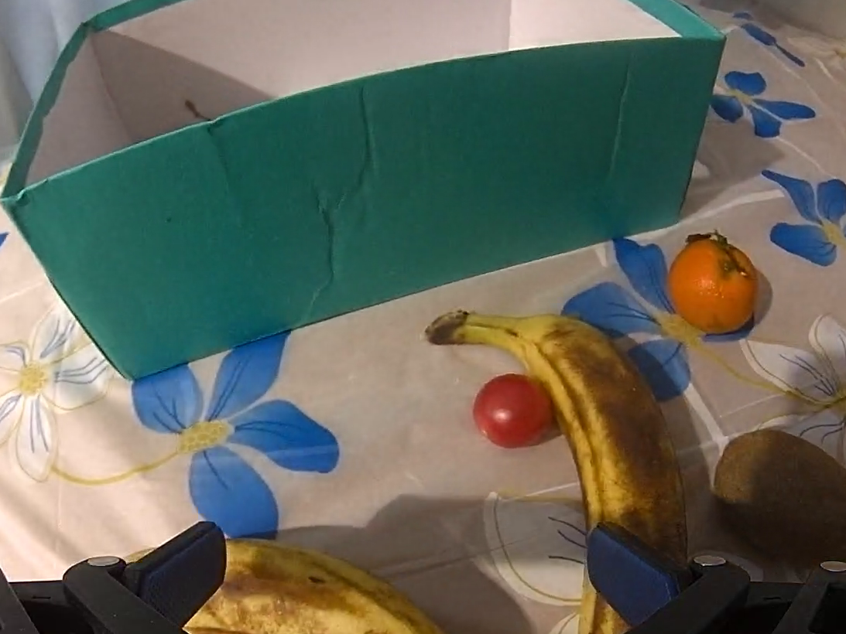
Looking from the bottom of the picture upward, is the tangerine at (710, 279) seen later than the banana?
yes
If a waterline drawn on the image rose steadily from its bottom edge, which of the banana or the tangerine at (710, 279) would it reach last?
the tangerine
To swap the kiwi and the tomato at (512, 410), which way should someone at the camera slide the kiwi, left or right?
left
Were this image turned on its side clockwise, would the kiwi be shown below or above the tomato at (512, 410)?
below
